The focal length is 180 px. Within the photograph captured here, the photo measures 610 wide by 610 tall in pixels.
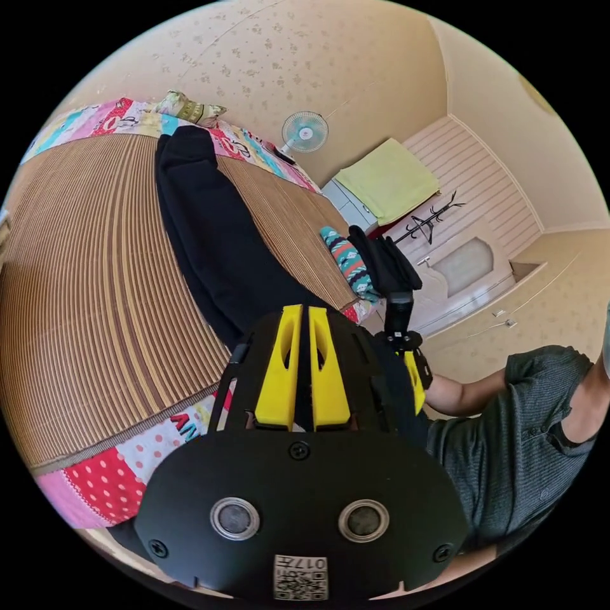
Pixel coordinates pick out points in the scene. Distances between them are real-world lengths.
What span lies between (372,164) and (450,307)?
2.243 metres

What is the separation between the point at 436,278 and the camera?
82.62 inches

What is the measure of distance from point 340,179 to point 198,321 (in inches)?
95.70

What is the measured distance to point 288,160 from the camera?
117.0 cm

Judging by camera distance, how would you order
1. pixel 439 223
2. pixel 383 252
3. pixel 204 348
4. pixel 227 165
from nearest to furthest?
pixel 204 348, pixel 227 165, pixel 383 252, pixel 439 223

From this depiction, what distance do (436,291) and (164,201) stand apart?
2859 mm

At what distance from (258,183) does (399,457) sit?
3.069ft

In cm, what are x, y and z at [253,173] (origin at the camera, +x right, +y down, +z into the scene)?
(-26.0, -67.5, 70.6)

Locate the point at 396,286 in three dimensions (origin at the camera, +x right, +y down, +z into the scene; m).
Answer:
(0.483, -0.137, 0.898)

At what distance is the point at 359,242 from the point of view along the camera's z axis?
2.662ft

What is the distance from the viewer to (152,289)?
230 millimetres

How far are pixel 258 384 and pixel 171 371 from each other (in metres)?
0.223

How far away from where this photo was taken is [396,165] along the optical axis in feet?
5.348

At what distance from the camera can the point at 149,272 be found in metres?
0.235

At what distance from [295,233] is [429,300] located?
2.407m

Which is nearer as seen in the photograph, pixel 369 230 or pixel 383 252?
pixel 383 252

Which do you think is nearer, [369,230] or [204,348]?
[204,348]

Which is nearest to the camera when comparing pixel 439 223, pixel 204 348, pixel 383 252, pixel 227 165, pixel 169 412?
pixel 169 412

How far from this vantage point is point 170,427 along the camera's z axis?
0.167 meters

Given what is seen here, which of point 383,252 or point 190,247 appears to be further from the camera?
point 383,252

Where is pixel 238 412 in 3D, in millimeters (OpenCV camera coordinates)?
(-27, 39, 62)

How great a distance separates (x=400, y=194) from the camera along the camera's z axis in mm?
1729

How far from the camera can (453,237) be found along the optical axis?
1797 millimetres
